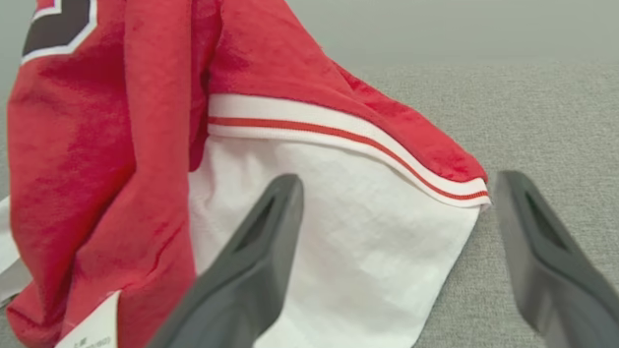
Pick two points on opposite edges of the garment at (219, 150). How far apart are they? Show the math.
Real size ≈ 20.2 cm
Endpoints: (12, 94), (475, 219)
Apparent size = sqrt((475 - 12)^2 + (219 - 94)^2) = 480 px
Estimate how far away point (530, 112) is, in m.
0.349
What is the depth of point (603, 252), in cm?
23.5
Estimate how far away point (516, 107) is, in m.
0.358
